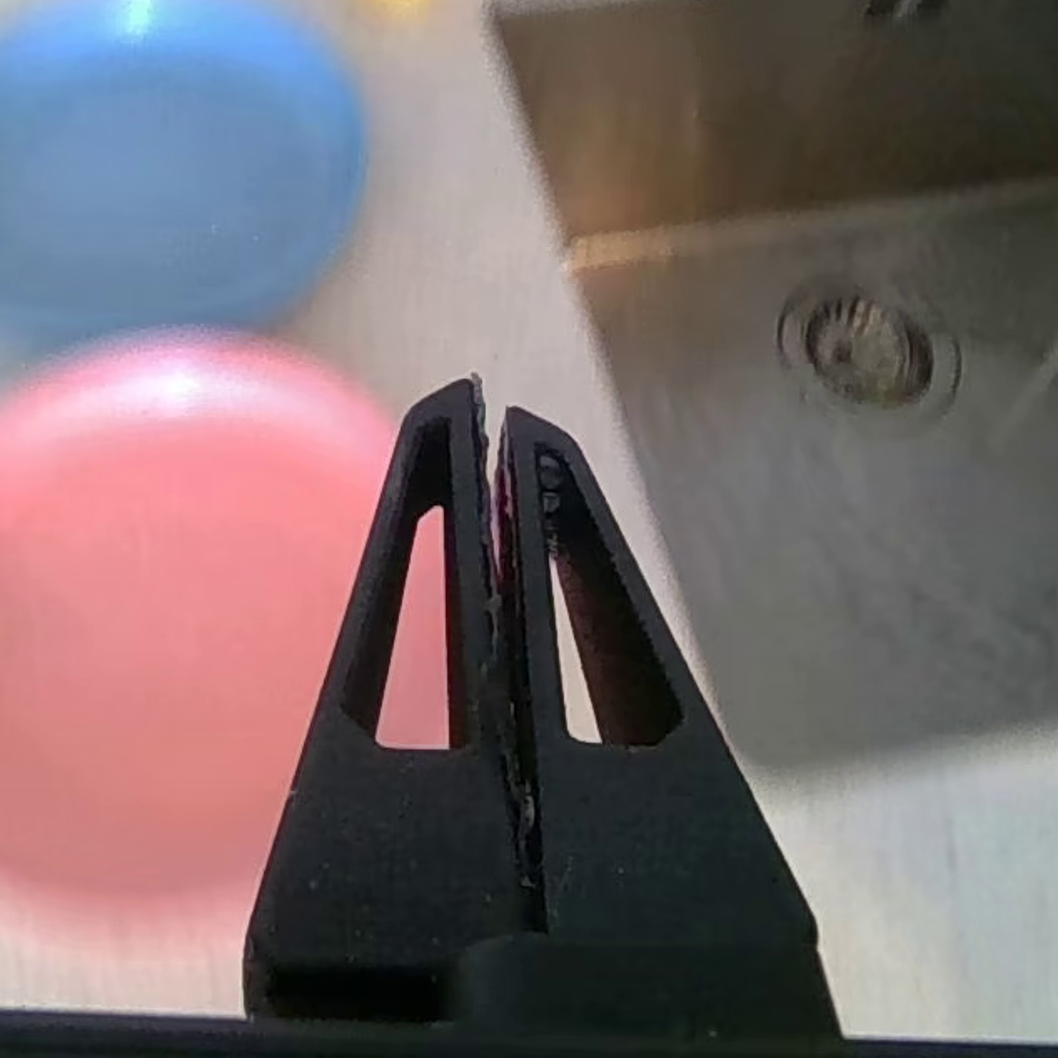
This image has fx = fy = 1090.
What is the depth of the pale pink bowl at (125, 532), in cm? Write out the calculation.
Real size ≈ 20.1 cm
Edge pixels: (12, 891), (187, 338)
Apparent size = √((187 − 12)² + (891 − 338)²) = 580 px
Distance from the camera = focal length × real size ÷ apparent size = 1090 × 20.1 ÷ 580 = 37.8 cm
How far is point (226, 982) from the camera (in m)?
0.331
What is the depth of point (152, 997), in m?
0.329
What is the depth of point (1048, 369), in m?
0.695
